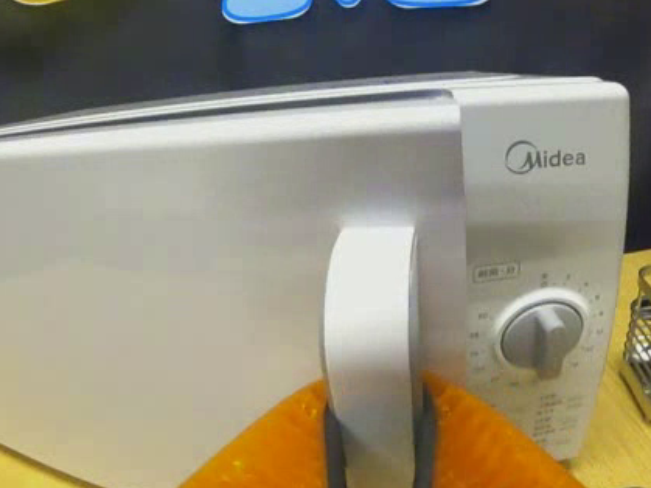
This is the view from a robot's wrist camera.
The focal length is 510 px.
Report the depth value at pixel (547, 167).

about 16.5 cm

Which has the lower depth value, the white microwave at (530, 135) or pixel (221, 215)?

pixel (221, 215)

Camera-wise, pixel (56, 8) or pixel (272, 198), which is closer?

pixel (272, 198)

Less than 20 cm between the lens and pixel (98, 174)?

yes

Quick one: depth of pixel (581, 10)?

about 52.7 cm

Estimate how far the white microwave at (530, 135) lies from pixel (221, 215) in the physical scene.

about 10.7 cm

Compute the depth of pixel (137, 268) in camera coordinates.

about 14.6 cm

